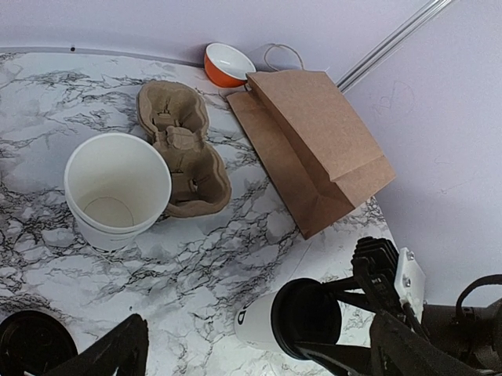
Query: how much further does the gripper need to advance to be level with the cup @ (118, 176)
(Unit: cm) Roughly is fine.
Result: 17 cm
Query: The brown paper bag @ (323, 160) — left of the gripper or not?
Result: no
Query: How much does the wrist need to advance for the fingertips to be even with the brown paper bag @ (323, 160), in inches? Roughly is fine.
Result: 13 in
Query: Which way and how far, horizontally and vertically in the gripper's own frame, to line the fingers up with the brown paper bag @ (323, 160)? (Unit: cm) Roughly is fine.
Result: right by 10 cm; down by 3 cm
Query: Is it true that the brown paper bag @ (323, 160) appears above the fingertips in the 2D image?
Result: yes
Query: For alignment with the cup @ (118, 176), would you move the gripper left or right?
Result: left
